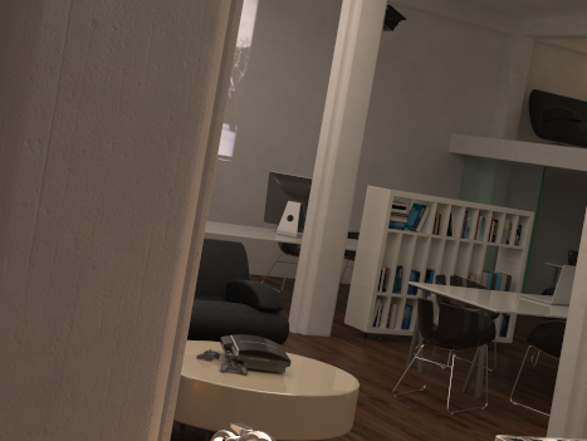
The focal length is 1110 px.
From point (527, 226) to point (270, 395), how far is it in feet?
26.7

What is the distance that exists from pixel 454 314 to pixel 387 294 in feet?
11.4

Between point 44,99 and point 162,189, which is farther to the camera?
point 162,189

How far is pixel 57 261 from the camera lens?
2.07m

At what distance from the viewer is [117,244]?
212cm

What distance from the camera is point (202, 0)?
2.14 metres

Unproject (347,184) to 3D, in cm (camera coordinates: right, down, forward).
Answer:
(66, -44, 1354)

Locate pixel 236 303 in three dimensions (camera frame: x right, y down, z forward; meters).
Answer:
(-0.56, 0.83, 11.21)

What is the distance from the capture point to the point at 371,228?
45.9 feet

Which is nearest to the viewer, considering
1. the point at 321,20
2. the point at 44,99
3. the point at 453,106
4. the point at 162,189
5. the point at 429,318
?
the point at 44,99

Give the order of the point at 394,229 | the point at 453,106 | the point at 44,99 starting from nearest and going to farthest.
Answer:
the point at 44,99 < the point at 394,229 < the point at 453,106

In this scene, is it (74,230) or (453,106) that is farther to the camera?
(453,106)

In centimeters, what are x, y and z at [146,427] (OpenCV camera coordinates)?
(-29, 40, 221)

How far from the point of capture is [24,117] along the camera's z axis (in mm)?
2012

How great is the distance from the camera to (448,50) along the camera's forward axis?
20177 mm

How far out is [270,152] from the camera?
1874 cm

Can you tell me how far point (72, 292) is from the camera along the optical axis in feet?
6.88

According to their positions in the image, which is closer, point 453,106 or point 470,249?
point 470,249

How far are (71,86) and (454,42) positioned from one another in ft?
61.4

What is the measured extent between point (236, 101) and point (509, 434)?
9624 millimetres

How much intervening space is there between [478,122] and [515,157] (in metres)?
2.10

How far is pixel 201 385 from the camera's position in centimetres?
756

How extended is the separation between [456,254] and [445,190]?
249 inches
